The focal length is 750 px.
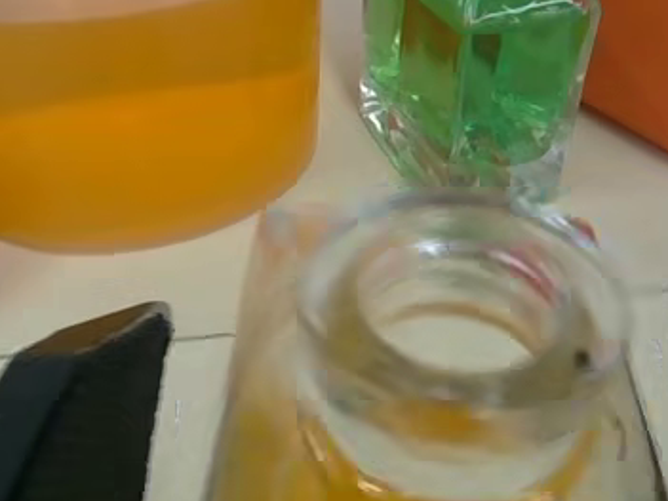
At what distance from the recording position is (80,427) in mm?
71

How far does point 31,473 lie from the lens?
6.2cm

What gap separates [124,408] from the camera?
0.083 metres

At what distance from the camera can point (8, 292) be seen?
0.853 feet

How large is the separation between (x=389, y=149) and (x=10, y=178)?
14.3 centimetres

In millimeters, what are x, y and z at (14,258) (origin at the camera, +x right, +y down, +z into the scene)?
(-115, 3, 272)

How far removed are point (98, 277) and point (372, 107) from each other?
129mm

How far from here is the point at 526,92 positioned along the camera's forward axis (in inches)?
10.35

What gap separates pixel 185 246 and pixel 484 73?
0.123 meters

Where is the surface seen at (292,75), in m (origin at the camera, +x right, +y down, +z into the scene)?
(-0.016, -0.064, 0.277)

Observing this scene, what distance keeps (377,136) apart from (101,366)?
25.0 centimetres

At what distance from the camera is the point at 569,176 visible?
1.021 ft

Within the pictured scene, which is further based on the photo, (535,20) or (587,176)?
(587,176)

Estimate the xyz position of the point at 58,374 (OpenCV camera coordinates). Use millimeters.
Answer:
(-26, 12, 72)

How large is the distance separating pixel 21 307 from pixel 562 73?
0.662 feet

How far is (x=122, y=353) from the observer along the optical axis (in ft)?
0.276

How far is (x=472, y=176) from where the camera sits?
0.278m

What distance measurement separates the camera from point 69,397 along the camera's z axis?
70 millimetres
